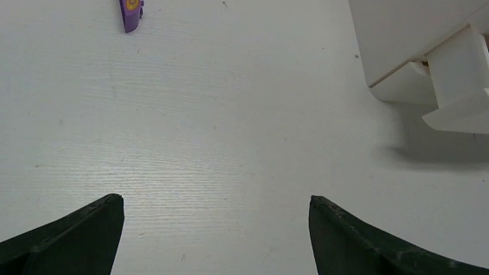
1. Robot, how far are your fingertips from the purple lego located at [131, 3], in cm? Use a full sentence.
The purple lego located at [131, 3] is located 31.8 centimetres from the end effector's fingertips.
